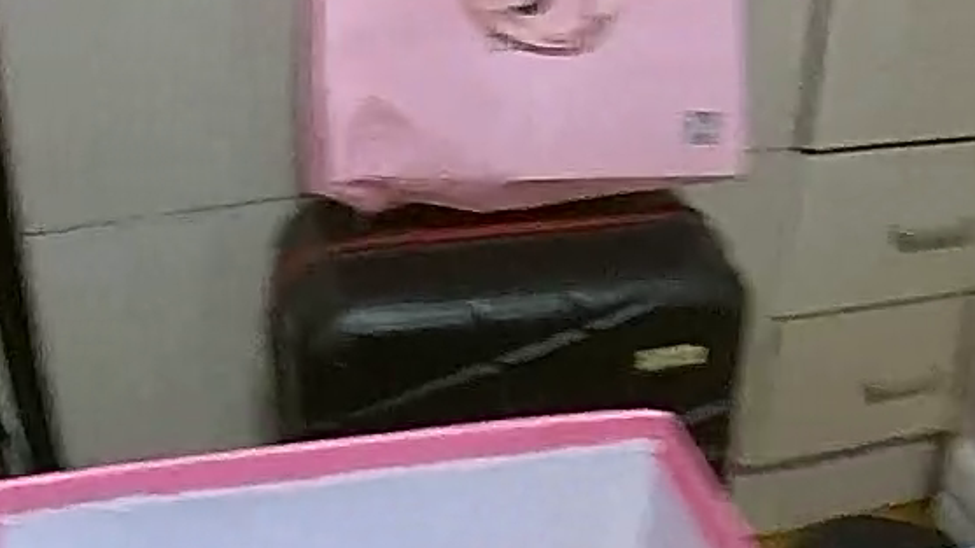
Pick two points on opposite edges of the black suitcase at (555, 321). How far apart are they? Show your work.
Actual span ≈ 36.0 cm
Opposite edges: (268, 300), (743, 335)
Span in the image = √((743 − 268)² + (335 − 300)²) = 476 px
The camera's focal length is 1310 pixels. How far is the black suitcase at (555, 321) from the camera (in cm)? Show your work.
Distance = focal length × actual span ÷ span in the image = 1310 × 36.0 ÷ 476 = 99.1 cm
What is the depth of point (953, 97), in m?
1.25
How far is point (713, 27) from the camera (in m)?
0.96
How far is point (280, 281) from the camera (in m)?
0.96
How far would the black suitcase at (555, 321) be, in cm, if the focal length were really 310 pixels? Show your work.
Distance = focal length × actual span ÷ span in the image = 310 × 36.0 ÷ 476 = 23.4 cm
